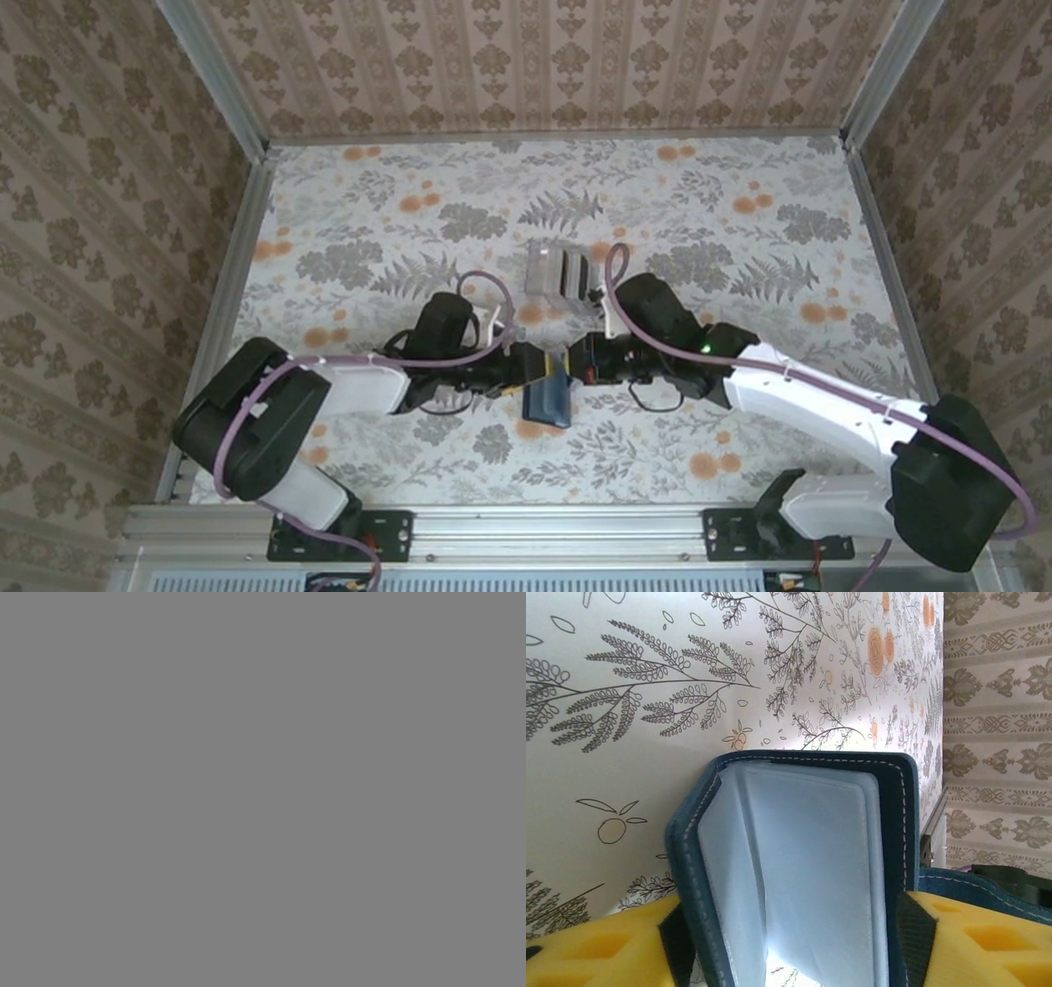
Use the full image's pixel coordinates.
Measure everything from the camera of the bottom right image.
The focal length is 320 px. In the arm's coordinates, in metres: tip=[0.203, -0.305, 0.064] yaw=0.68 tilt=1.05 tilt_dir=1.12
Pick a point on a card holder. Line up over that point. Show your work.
Card holder: pixel (805, 863)
Spot straight below the gripper: (742, 892)
Gap right in the image ≈ 0.018 m
Gap up in the image ≈ 0.008 m
Image right, in the arm's axes = (cos(yaw), sin(yaw)) = (cos(0.68), sin(0.68)) = (0.778, 0.629)
Image up, in the arm's axes = (-sin(yaw), cos(yaw)) = (-0.629, 0.778)
Move = gap right * image right + gap up * image up = 0.018 * (0.778, 0.629) + 0.008 * (-0.629, 0.778) = (0.009, 0.018) m
Target = tip + move = (0.203, -0.305) + (0.009, 0.018) = (0.212, -0.287) m
Distance to move = sqrt(0.009^2 + 0.018^2) = 0.02012 m
Lined up before moving (within 0.02 m)? 0.02012 >= 0.02, so no
